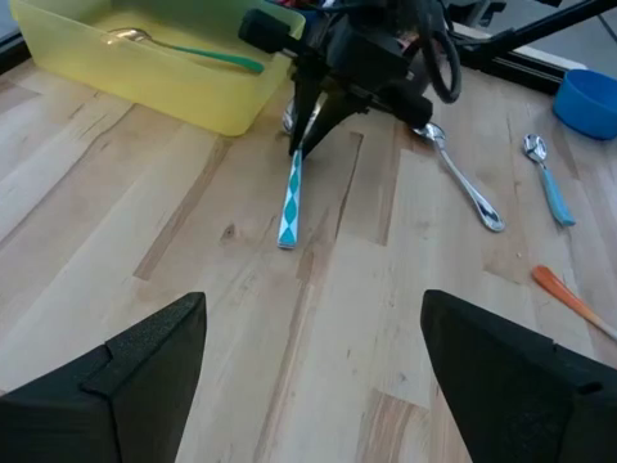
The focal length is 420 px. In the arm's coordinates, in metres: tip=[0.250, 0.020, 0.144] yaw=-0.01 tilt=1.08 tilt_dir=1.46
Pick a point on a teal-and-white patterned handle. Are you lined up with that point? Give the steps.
Teal-and-white patterned handle: at (291, 207)
Where the gripper would land if lowered vertically: (242, 459)
Gap right in the picture ≈ 0.028 m
Gap up in the picture ≈ 0.193 m
Picture right, in the arm's axes = (cos(yaw), sin(yaw)) = (cos(-0.01), sin(-0.01)) = (1.000, -0.010)
Picture up, in the arm's axes = (-sin(yaw), cos(yaw)) = (0.010, 1.000)
Move = gap right × picture right + gap up × picture up = 0.028 × (1.000, -0.010) + 0.193 × (0.010, 1.000) = (0.030, 0.193) m
Goal = tip + move = (0.250, 0.020) + (0.030, 0.193) = (0.280, 0.213) m
Distance to move = √(0.030² + 0.193²) = 0.195 m
Lined up (within 0.02 m)? 0.195 ≥ 0.02, so no
